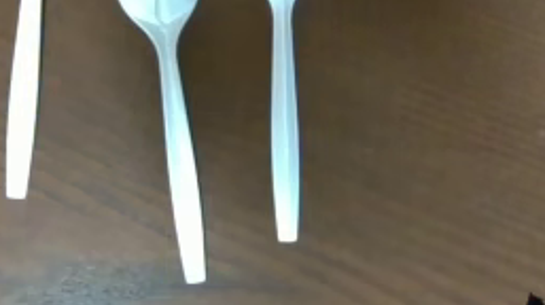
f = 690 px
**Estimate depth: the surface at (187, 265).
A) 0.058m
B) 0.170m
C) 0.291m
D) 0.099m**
C)

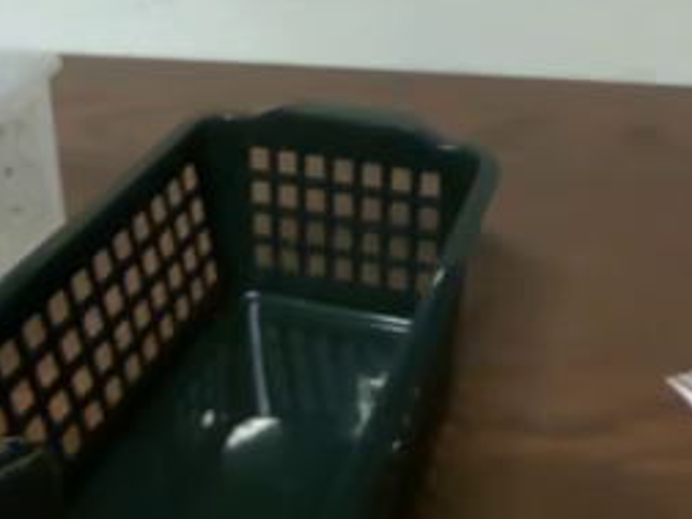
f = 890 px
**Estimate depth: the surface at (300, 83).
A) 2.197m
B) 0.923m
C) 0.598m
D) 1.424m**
C)

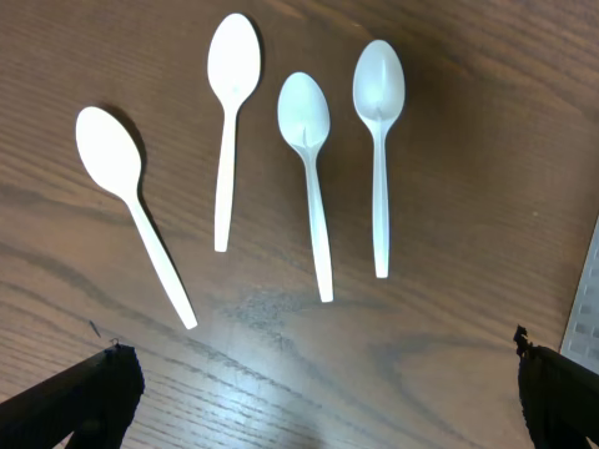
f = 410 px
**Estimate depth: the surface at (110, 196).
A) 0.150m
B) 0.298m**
B)

